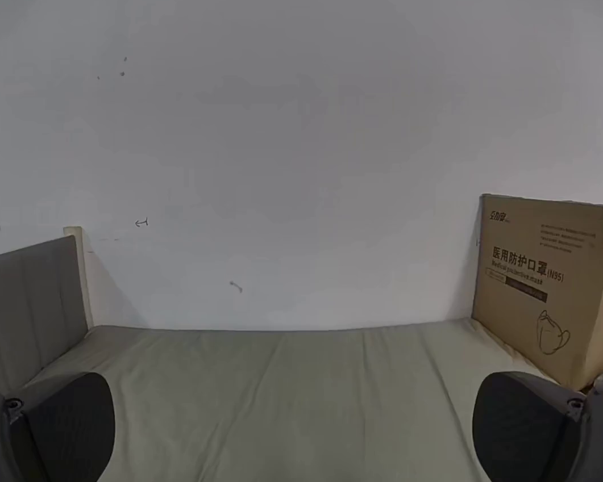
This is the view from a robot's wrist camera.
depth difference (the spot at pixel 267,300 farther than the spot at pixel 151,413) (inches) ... 19.4
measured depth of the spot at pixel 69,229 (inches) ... 38.5
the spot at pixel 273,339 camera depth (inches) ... 41.3
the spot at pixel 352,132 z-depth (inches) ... 41.0
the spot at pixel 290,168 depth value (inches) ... 41.2
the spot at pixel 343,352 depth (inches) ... 37.6
